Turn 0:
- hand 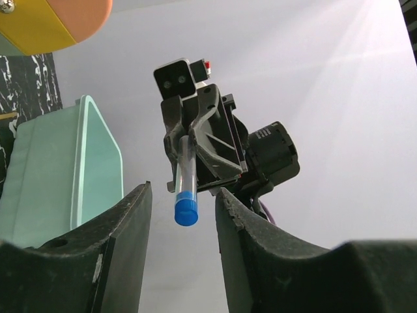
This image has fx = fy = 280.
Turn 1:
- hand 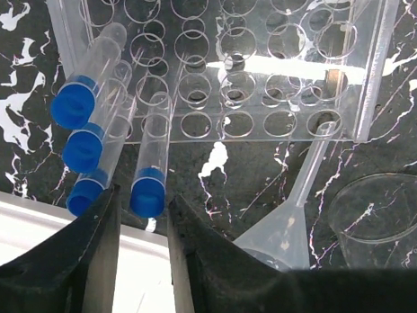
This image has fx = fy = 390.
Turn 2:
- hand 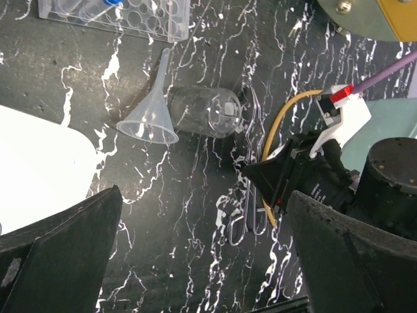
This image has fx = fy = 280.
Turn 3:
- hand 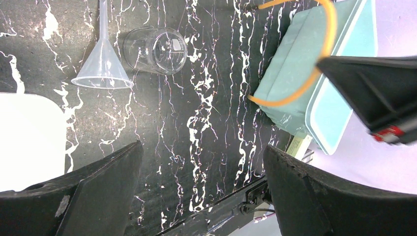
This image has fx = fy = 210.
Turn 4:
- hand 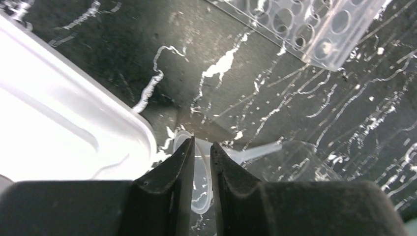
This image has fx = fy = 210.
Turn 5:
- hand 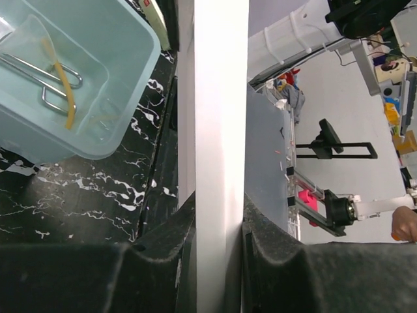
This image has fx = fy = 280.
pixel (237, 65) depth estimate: 9 centimeters
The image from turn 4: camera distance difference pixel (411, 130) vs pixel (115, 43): 11 centimeters
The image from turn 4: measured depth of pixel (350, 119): 22 centimeters
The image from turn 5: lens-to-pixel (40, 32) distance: 40 centimeters
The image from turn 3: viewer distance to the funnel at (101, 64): 22 centimeters
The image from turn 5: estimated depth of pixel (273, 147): 90 centimeters
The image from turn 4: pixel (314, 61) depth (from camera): 18 centimeters
